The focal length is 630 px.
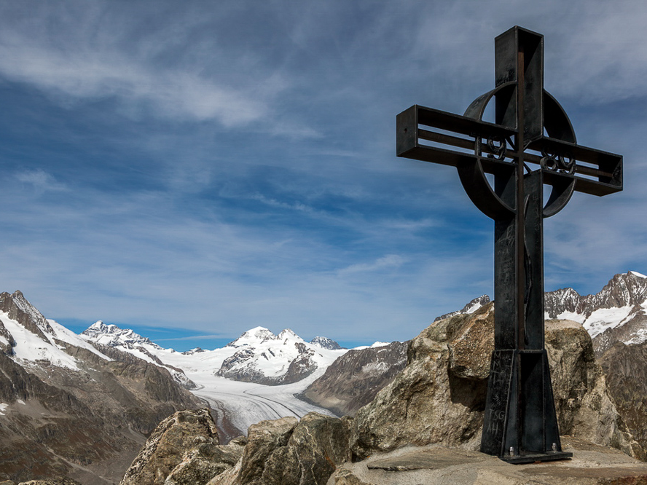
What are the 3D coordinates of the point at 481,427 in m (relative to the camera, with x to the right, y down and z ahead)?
(2.83, 3.31, 11.27)

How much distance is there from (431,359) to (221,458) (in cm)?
551

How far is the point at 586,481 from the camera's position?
8.10 metres

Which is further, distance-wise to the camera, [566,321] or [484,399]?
[566,321]

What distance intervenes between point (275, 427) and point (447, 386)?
3.99m

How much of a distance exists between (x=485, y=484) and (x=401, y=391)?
10.3 ft

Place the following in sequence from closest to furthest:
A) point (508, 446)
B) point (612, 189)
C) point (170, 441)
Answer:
point (508, 446)
point (612, 189)
point (170, 441)

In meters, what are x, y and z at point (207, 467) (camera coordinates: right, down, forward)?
(-2.44, 4.74, 13.31)

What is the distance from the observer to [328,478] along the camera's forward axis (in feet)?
36.6

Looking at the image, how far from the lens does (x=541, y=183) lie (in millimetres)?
10896

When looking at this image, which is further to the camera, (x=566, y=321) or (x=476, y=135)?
(x=566, y=321)

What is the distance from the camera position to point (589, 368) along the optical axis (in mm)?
12990

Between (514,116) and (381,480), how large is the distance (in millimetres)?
6567

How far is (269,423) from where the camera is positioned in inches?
533

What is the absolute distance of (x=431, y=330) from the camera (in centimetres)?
1277

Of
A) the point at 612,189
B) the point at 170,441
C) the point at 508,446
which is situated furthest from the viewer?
the point at 170,441

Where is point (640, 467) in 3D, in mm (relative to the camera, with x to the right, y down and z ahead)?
(4550, 3223, 8987)

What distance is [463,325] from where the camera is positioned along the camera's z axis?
12324 mm

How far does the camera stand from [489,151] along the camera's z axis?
1078 cm

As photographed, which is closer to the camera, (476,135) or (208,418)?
(476,135)

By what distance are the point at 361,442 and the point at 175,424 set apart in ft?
21.6

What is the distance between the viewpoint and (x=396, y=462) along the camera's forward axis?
9.67 metres

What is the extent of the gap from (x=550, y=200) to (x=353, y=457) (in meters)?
5.98
